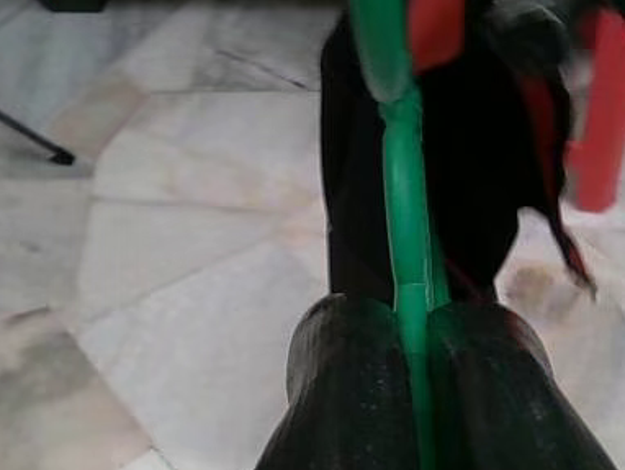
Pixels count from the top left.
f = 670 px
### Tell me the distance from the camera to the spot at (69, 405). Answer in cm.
Roughly 87.1cm

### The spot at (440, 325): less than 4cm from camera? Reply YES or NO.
NO

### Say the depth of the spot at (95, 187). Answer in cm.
Roughly 103.9cm

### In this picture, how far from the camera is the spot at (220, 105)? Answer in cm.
Roughly 108.4cm

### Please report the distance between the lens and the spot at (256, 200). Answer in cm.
Roughly 98.7cm

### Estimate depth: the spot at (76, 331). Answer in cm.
Roughly 92.3cm

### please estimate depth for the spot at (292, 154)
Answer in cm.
Roughly 102.0cm

